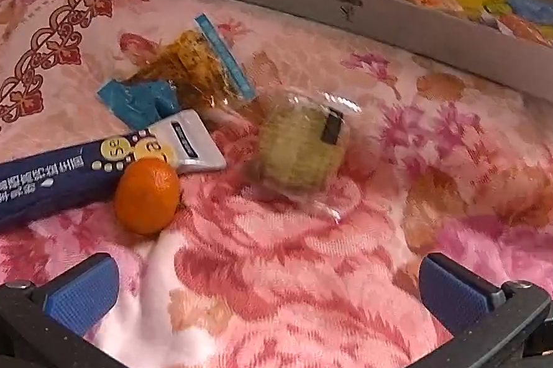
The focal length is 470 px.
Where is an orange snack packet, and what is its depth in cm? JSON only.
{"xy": [196, 66], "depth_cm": 30.8}
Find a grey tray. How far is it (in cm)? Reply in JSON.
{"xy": [388, 22], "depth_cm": 31.7}
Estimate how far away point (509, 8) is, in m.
0.45
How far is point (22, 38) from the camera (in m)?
0.32
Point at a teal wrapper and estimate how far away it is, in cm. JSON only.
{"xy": [140, 100], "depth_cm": 29.0}
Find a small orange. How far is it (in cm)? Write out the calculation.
Location: (147, 196)
Edge pixels: (130, 233), (166, 160)
Apparent size = sqrt((166 - 130)**2 + (233 - 160)**2) = 81 px
True size ~ 4.0 cm
Distance from the camera = focal length * true size / apparent size = 470 * 4.0 / 81 = 23.2 cm
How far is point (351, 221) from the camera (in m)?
0.26
